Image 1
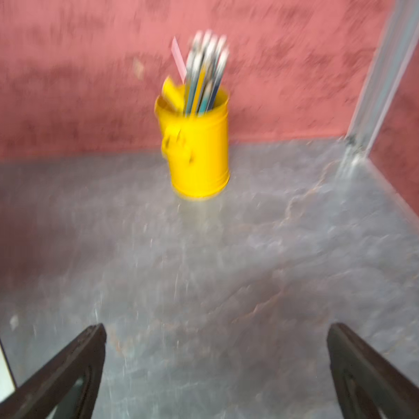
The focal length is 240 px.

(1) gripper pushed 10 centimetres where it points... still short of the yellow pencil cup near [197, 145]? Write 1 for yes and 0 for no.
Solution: 1
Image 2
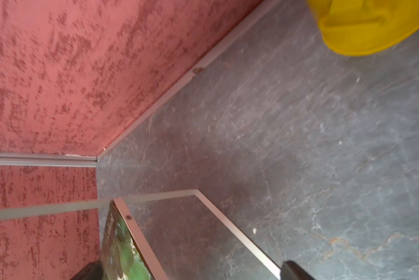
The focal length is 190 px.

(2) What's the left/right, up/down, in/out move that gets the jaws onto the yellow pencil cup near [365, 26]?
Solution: right by 14.1 centimetres / up by 11.3 centimetres / forward by 12.1 centimetres
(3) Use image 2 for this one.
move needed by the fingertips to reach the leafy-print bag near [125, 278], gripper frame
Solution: left by 7.0 centimetres / down by 10.8 centimetres / forward by 7.1 centimetres
